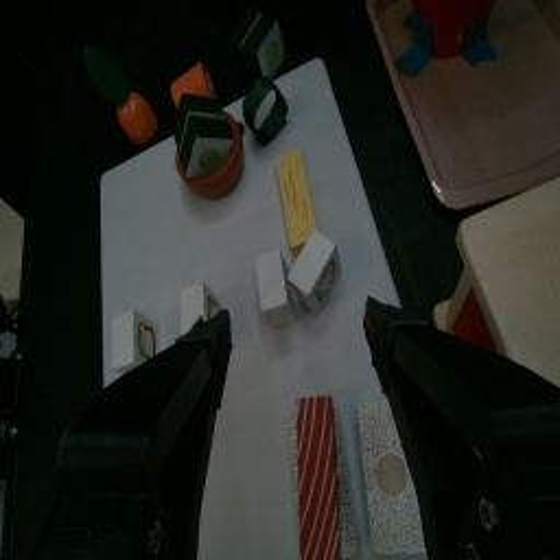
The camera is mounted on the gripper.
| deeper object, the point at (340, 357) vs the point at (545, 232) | The point at (340, 357). |
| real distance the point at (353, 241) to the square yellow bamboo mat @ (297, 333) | No square yellow bamboo mat in this image. |
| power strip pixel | No power strip in this image. |
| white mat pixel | (222, 241) |
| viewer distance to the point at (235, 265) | 0.29 m. |
